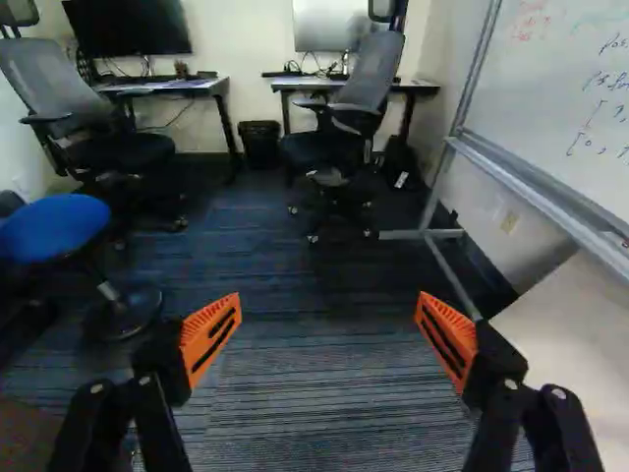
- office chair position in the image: (88,128)
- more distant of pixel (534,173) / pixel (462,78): Pixel (462,78).
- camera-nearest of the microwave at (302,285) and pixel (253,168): No microwave visible.
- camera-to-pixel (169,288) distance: 1.24 m.
